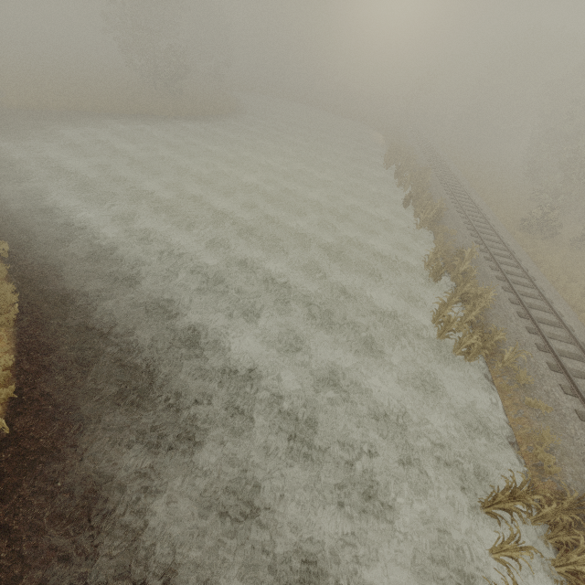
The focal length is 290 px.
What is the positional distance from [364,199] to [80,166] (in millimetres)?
20098

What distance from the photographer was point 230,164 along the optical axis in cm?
2439

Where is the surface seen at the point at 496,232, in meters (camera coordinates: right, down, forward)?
(14.07, -4.12, 20.14)

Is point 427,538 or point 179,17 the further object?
point 179,17

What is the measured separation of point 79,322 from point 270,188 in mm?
16039

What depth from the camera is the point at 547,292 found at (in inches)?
615

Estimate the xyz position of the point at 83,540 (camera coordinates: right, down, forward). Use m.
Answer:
(-4.25, 5.05, 5.95)

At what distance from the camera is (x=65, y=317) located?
9.88 meters

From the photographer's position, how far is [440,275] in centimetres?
1526

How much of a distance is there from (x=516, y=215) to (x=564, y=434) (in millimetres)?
23195

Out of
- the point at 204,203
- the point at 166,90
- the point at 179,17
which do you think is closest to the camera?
the point at 204,203

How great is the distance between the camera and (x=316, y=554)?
257 inches

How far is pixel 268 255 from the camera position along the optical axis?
15.2 meters

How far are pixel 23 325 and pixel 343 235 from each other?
1560 centimetres

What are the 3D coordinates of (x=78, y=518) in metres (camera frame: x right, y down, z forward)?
(-4.53, 4.78, 6.18)

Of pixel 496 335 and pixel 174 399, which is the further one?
pixel 496 335

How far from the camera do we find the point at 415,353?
11766mm

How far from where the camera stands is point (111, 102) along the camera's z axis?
2898 centimetres

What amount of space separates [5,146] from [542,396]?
3161cm

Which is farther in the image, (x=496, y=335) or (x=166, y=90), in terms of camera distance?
(x=166, y=90)

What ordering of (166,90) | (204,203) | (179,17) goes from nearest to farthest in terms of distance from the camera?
1. (204,203)
2. (179,17)
3. (166,90)
